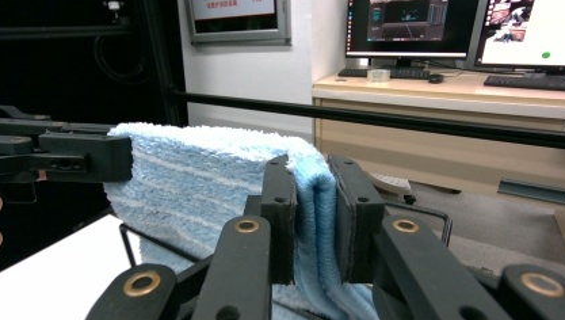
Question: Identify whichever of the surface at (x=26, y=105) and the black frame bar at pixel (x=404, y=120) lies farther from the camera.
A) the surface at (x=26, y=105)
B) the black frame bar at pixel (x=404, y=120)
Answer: A

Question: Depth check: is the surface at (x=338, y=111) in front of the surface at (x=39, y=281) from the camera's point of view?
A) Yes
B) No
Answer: B

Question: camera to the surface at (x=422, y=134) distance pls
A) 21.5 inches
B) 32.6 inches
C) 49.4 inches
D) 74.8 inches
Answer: C

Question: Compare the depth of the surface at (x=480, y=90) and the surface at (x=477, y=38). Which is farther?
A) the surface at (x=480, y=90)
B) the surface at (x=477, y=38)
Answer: B

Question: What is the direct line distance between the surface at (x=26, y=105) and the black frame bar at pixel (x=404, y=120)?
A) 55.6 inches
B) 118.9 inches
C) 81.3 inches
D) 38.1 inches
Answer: A

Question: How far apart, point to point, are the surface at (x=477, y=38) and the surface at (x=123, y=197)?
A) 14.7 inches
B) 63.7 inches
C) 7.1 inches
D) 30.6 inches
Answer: B

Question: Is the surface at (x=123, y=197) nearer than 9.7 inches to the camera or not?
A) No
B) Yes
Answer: B

